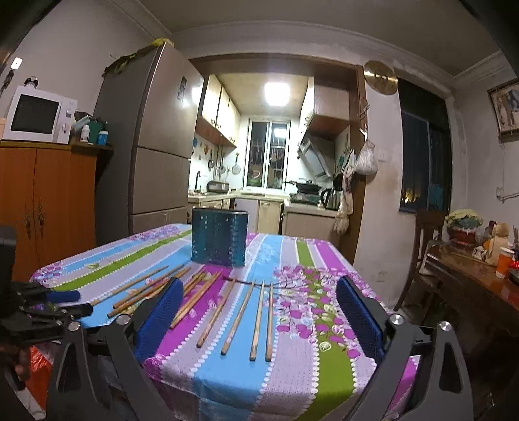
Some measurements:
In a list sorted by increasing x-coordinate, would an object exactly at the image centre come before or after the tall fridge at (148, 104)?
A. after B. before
A. after
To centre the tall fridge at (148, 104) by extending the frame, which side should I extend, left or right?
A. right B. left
B. left
